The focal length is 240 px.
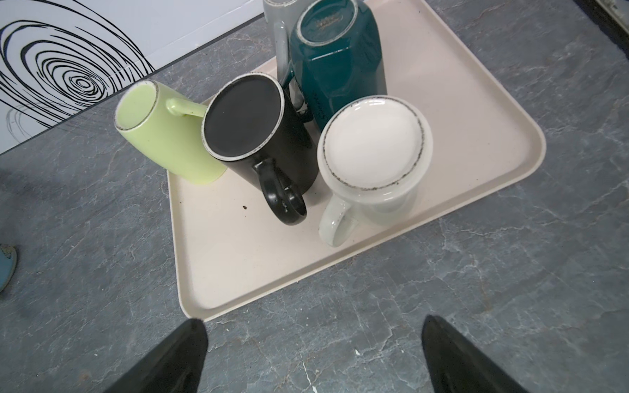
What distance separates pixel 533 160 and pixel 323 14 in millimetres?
204

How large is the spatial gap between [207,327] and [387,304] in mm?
190

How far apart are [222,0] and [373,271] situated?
456 millimetres

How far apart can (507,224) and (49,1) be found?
0.663 m

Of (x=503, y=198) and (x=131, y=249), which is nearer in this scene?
(x=503, y=198)

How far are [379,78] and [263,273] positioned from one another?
208mm

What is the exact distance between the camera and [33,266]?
376 millimetres

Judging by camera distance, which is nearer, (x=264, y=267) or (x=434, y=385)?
(x=434, y=385)

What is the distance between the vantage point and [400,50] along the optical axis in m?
0.279

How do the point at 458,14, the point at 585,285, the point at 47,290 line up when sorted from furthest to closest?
the point at 47,290 > the point at 458,14 > the point at 585,285

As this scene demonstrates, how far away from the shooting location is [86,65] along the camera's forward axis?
44.4 centimetres

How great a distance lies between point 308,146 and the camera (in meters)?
0.237

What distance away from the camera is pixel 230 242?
27.6 centimetres

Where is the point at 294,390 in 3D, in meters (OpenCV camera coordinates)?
(-0.018, 0.162, 0.214)

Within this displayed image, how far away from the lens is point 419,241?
21.7cm

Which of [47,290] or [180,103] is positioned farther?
[47,290]

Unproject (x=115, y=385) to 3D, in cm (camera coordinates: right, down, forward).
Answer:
(-5.1, 4.6, 6.1)

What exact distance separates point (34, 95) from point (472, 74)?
30.39 inches

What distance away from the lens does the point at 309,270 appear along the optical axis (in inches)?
9.35

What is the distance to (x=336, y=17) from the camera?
0.554 feet

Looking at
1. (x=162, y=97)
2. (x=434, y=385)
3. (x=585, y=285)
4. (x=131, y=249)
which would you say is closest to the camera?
(x=434, y=385)

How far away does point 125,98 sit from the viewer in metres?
0.239

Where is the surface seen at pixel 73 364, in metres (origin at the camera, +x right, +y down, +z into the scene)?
(-0.303, 0.197, 0.297)
